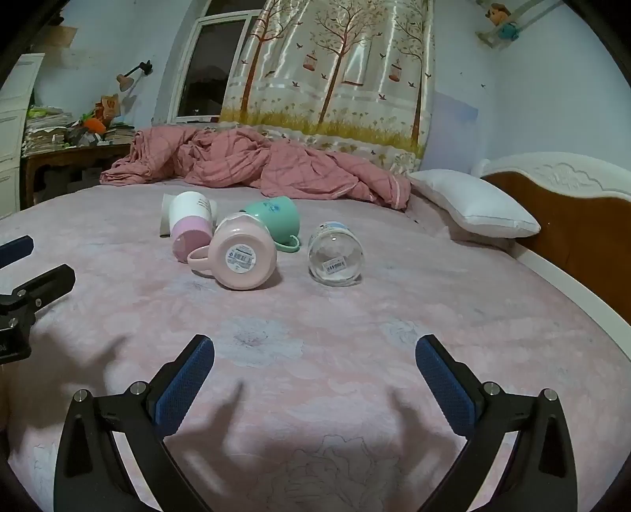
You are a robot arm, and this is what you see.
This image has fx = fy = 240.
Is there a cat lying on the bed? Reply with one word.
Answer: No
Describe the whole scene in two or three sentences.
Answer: A bedroom is seen from just above a bed, with dark gripper jaws with blue pads in the foreground. Several mugs and a clear glass container lie on the bedding, with a crumpled pink blanket and a white pillow behind them. Further back are a curtained window and a cluttered table with a small lamp above it.
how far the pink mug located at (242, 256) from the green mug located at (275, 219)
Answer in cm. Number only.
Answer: 15.7
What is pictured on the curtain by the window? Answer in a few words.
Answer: Trees, birds and hanging birdcages
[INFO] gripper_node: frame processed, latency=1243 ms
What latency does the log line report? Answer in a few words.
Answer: 1243 ms
